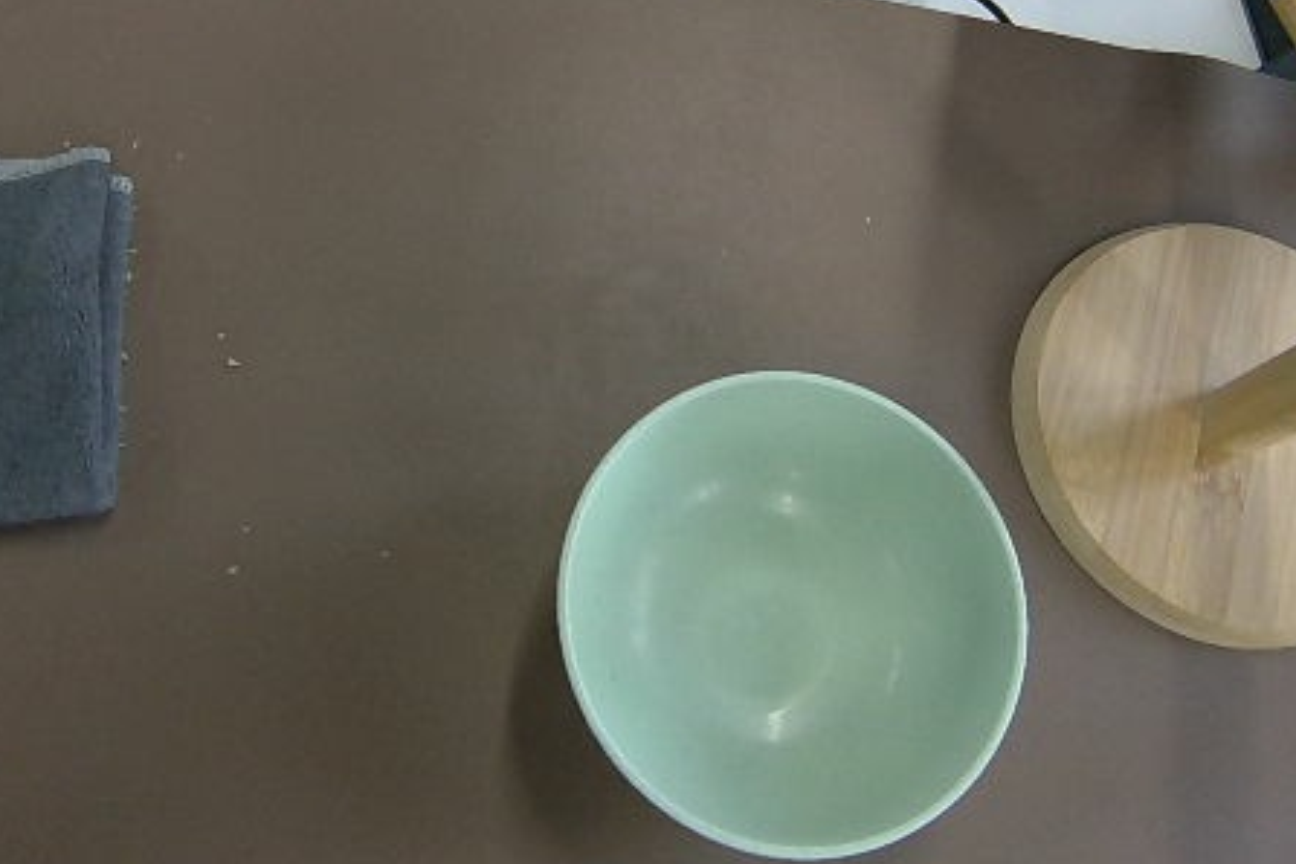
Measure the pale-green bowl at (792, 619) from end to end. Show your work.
Real size ≈ 13.3 cm
Opposite edges: (619, 442), (963, 786)
Size in the image = √((963 − 619)² + (786 − 442)²) = 486 px
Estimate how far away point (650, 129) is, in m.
0.491
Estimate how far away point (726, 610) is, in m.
0.418
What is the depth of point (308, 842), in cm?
39.2
